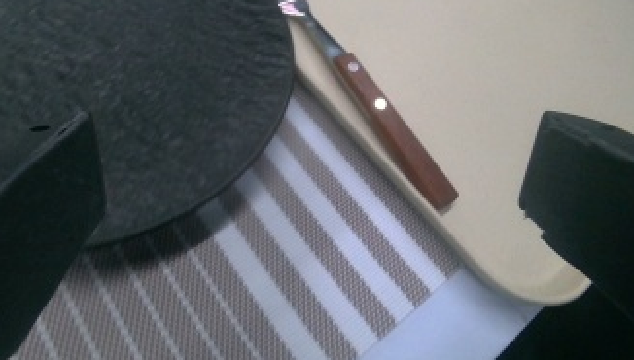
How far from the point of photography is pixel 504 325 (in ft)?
0.66

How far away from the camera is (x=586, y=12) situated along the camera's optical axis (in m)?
0.31

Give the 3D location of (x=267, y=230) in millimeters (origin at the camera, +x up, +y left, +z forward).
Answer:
(-23, 23, 196)

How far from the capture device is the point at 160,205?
17.0 cm

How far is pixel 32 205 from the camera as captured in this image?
6.3cm

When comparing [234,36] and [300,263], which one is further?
[234,36]

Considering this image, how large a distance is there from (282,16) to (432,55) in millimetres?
98

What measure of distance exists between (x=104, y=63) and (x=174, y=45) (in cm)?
3.7

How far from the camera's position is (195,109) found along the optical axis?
0.662ft

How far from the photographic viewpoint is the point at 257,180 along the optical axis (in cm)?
20.6

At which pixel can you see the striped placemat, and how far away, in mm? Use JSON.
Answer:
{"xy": [282, 273], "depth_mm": 188}

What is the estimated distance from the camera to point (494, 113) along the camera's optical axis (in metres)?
0.25

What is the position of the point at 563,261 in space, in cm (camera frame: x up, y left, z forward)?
(-4.0, -12.1, 21.7)

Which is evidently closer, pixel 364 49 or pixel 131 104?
pixel 131 104

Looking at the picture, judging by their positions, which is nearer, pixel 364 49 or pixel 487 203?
pixel 487 203

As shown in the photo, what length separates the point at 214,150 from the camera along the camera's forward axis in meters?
0.19

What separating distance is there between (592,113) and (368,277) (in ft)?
0.60

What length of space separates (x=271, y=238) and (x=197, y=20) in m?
0.13
